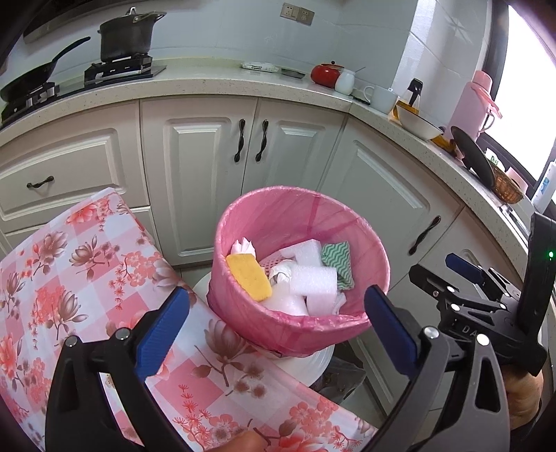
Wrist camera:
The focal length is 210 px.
closest between the surface at (373, 210) and the surface at (218, 108): the surface at (218, 108)
measured depth of the surface at (194, 223): 69.6 centimeters
est. distance the surface at (373, 210) to the surface at (338, 207): 29.3 centimeters
the surface at (197, 71) camera distance: 46.1 centimeters
the surface at (401, 247) vs the surface at (338, 207) farther: the surface at (401, 247)
the surface at (351, 279) distance from viewpoint: 33.2 centimeters
estimated 3D distance, the surface at (218, 108) to the surface at (197, 71): 17.7 centimeters
measured distance the surface at (351, 279) to the surface at (194, 223): 55.4 centimeters
